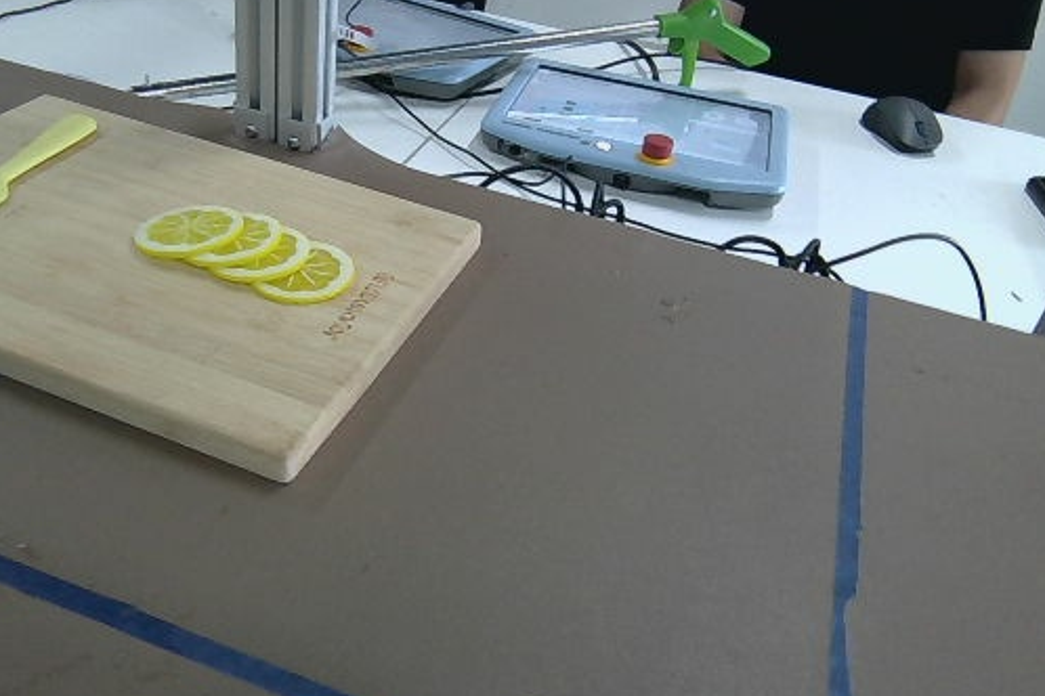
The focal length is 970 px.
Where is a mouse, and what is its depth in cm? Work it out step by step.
Pixel: (901, 122)
Edges: (874, 101), (937, 146)
Apparent size = √((937 − 874)² + (146 − 101)²) = 77 px
True size ≈ 9.1 cm
Depth = focal length × true size / apparent size = 970 × 9.1 / 77 = 114.6 cm
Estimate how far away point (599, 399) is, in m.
0.498
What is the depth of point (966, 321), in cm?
60.0
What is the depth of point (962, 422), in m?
0.517
